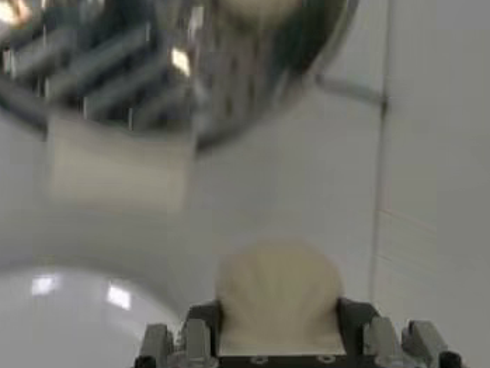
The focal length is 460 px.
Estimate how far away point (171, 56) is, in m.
0.34
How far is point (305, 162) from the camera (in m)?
0.54
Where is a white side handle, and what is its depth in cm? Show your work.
Position in the image: (120, 165)
Edges: (46, 154), (189, 178)
Span in the image = √((189 - 46)² + (178 - 154)²) = 145 px
Physical span ≈ 8.3 cm
Depth = focal length × physical span / span in the image = 460 × 8.3 / 145 = 26.3 cm
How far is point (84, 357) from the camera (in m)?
0.43
